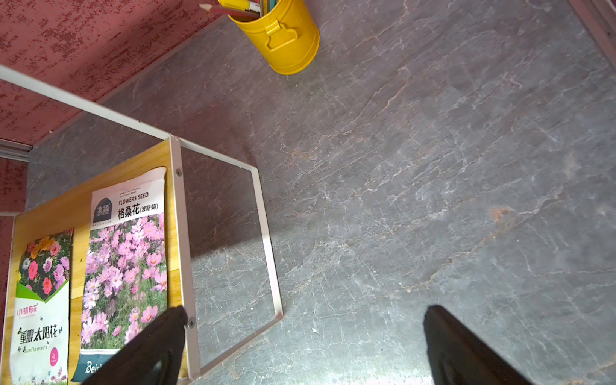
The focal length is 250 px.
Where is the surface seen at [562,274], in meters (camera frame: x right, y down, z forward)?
(0.247, 0.074, 0.259)

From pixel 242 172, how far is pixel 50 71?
50.0cm

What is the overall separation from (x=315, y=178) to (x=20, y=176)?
893 millimetres

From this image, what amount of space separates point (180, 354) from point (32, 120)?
2.897 feet

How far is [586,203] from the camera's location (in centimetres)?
25.8

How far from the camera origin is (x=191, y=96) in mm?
471

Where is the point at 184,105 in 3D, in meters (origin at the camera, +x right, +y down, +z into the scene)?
(-0.239, -0.159, 0.474)

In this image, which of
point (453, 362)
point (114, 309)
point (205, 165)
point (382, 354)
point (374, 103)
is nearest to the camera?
point (453, 362)

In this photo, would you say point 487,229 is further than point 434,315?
Yes

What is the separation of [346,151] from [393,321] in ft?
0.665

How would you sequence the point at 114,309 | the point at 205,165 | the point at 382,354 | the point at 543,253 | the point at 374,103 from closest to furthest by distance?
1. the point at 114,309
2. the point at 543,253
3. the point at 382,354
4. the point at 374,103
5. the point at 205,165

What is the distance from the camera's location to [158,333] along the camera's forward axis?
0.081 metres

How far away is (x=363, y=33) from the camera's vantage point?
0.360m

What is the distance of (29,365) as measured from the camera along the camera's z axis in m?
0.271

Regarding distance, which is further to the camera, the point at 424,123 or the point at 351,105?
the point at 351,105

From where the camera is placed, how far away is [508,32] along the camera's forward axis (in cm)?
29.6

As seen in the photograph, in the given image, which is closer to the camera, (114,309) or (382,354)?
(114,309)

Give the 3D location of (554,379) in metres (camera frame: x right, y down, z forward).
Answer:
(0.230, 0.163, 0.253)

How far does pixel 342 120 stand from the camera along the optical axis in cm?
35.6

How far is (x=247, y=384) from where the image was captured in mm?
361

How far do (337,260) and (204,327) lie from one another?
236 millimetres

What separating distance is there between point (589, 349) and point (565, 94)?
233 mm

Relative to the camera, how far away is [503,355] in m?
0.268
